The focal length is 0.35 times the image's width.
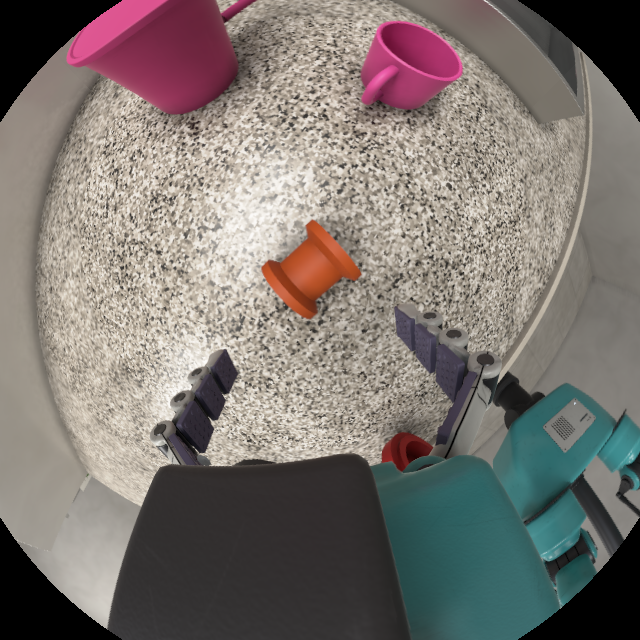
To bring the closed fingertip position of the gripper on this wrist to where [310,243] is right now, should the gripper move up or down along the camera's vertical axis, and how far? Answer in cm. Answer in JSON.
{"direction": "up", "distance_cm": 7.9}

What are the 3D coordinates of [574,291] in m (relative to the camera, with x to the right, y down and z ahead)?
(2.676, -0.300, 1.269)

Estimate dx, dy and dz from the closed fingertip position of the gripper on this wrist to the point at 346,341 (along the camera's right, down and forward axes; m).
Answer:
(0.038, 0.011, 0.124)

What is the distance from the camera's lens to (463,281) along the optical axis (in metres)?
0.25

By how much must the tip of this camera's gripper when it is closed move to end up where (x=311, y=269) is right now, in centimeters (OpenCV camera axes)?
(-0.1, -5.6, 3.2)

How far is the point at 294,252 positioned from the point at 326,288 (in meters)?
0.04

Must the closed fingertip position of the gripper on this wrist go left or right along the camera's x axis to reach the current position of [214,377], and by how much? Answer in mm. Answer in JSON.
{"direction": "left", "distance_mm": 61}

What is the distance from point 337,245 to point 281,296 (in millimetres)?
59

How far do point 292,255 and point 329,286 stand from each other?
0.139 ft

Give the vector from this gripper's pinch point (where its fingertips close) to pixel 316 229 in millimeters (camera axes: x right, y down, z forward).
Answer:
(3, -87, 21)

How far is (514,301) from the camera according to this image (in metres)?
0.27

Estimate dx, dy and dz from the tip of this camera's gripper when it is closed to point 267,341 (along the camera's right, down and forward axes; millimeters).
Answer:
(-57, 11, 116)

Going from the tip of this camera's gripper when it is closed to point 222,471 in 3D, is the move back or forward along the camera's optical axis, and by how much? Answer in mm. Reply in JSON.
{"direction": "back", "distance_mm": 127}

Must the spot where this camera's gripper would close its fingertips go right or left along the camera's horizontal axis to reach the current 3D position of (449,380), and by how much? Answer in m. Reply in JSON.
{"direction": "right", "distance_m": 0.062}

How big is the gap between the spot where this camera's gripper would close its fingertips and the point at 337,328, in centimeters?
12.0

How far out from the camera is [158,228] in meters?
0.20

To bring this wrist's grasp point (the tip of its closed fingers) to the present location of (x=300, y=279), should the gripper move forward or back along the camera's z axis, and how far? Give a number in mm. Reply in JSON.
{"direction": "forward", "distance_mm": 34}

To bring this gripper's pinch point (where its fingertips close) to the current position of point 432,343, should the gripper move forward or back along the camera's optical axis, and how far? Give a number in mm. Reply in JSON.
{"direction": "back", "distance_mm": 50}

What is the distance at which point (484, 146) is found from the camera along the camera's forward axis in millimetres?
182

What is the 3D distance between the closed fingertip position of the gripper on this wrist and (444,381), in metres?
0.09
